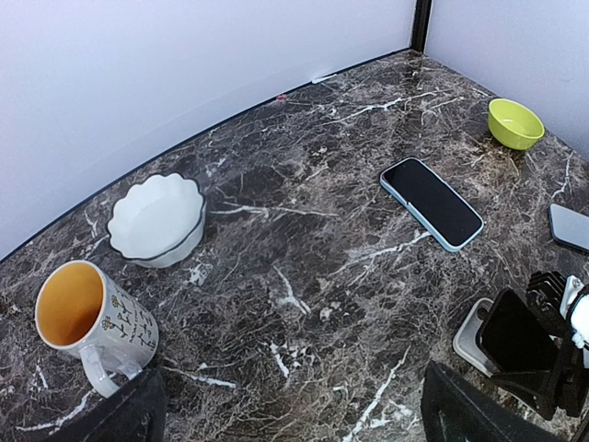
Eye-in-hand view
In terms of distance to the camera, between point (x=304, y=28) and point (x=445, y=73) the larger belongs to point (x=445, y=73).
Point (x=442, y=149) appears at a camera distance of 46 cm.
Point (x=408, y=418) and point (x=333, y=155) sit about 37 cm from each other.
